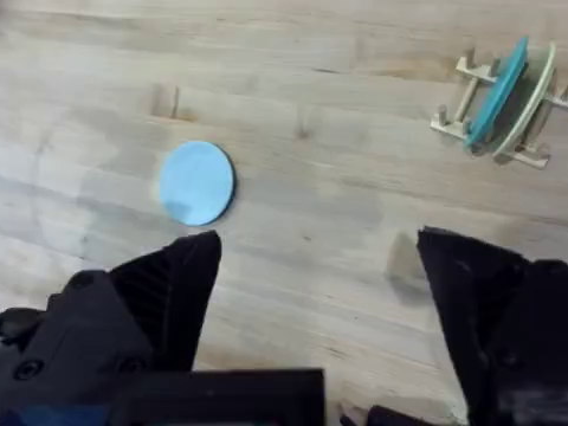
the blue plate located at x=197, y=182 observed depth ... 59.6 cm
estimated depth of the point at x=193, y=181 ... 59.9 cm
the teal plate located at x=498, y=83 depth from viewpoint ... 35.9 cm
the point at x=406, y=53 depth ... 50.1 cm
